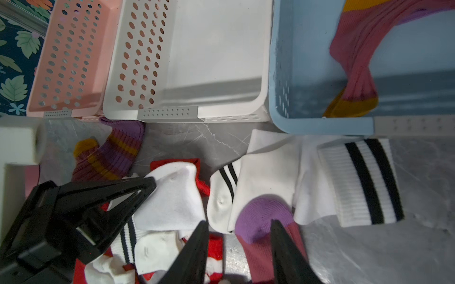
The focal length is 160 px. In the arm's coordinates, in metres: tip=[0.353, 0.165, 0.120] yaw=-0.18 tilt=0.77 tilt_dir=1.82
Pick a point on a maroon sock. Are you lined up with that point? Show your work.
Maroon sock: at (261, 213)
Where the gripper would land, going straight down: (265, 206)
Offset right in the picture ≈ -0.005 m
Offset up in the picture ≈ -0.008 m
Picture right, in the arm's axes = (cos(yaw), sin(yaw)) = (cos(-0.18), sin(-0.18)) = (0.984, -0.179)
Picture up, in the arm's axes = (-sin(yaw), cos(yaw)) = (0.179, 0.984)
Move = offset right · picture right + offset up · picture up = -0.005 · (0.984, -0.179) + (-0.008) · (0.179, 0.984) = (-0.006, -0.007) m
Target = tip + move = (0.353, 0.165) + (-0.006, -0.007) = (0.347, 0.158) m
Distance to move = √((-0.006)² + (-0.007)²) = 0.009 m
Lined up (within 0.02 m)? 0.009 < 0.02, so yes
